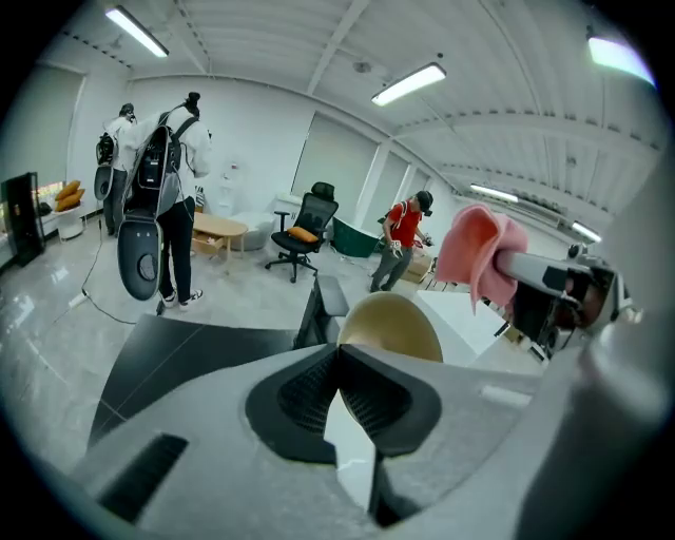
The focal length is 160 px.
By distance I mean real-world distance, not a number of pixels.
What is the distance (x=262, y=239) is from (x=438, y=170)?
445.3 cm

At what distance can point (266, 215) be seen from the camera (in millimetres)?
2394

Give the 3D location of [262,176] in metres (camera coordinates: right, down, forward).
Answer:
(-1.374, -1.596, 2.515)

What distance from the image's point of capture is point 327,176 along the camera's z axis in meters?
3.022

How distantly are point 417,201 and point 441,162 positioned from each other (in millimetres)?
3209

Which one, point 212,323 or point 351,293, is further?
point 351,293

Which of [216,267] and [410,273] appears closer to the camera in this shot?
[216,267]

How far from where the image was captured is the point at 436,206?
4.146 m

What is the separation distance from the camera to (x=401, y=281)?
306.8cm

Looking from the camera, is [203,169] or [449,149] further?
[449,149]

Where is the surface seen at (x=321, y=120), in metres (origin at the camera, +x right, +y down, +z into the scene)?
(-0.322, -2.760, 2.427)

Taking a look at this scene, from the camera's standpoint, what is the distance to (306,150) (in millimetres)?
2631

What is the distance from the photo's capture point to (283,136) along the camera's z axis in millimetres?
2308

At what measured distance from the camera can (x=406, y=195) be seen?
384.3 cm

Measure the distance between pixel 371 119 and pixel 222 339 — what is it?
3771 millimetres

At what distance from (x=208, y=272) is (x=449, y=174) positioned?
5.160 meters

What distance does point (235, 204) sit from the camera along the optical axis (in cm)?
254.4
